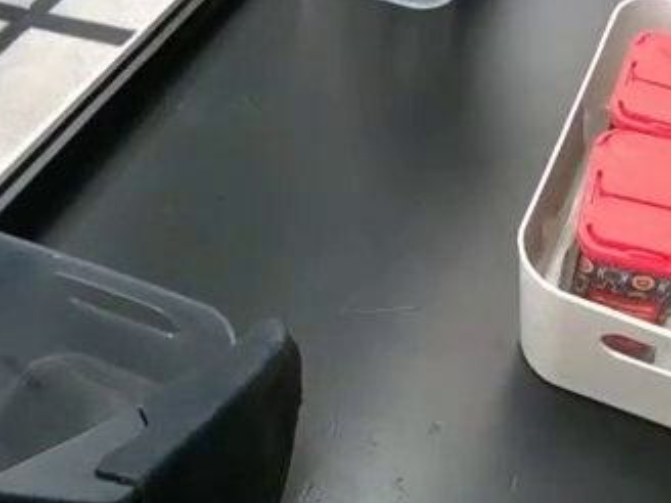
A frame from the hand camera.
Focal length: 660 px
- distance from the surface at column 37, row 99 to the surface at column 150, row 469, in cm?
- 182.2 cm
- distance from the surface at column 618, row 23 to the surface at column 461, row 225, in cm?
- 12.9 cm
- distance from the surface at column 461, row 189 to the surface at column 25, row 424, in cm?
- 23.7 cm
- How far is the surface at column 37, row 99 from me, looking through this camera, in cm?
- 170.4 cm
